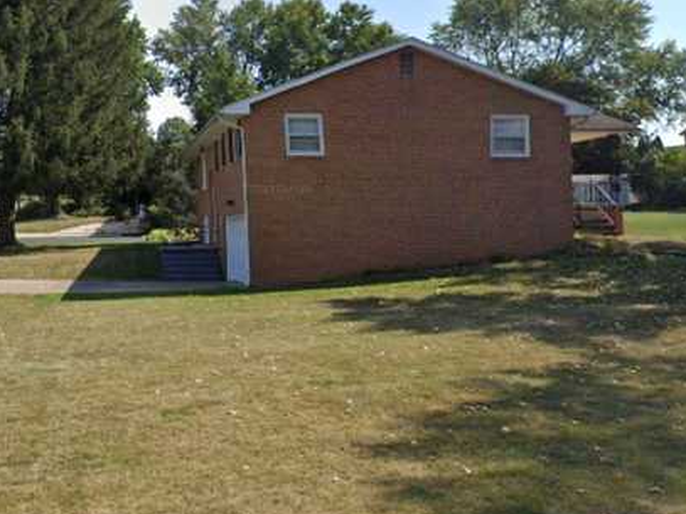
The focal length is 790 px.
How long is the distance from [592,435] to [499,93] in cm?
1777

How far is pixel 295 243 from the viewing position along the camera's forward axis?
21258mm

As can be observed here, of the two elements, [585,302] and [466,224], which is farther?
[466,224]

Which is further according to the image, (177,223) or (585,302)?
(177,223)

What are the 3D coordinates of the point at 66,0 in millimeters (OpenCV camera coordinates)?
(-10865, -10081, 30481)

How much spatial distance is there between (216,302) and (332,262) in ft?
17.7

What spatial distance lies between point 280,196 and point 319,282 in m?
2.52

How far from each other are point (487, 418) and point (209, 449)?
2.36m

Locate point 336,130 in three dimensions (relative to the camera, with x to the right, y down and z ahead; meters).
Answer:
(-0.20, -3.42, 21.51)

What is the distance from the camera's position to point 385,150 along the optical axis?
21832 millimetres

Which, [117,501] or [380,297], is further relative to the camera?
[380,297]

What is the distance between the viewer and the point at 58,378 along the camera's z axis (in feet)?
28.0

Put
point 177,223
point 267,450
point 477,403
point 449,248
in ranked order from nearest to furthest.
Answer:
point 267,450
point 477,403
point 449,248
point 177,223

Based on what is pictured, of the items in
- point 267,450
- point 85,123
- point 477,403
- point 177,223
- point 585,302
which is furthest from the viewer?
point 177,223

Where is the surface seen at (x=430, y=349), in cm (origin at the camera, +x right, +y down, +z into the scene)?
(109, 116, 1003)

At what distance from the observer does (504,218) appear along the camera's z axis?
22846 millimetres

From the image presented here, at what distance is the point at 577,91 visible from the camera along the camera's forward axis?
5599 centimetres

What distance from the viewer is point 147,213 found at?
47922 mm

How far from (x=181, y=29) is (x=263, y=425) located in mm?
61101

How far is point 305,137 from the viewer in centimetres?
2136

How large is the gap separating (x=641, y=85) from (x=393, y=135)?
4861 centimetres

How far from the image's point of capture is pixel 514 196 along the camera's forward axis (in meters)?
22.9

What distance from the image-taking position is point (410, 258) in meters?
22.1
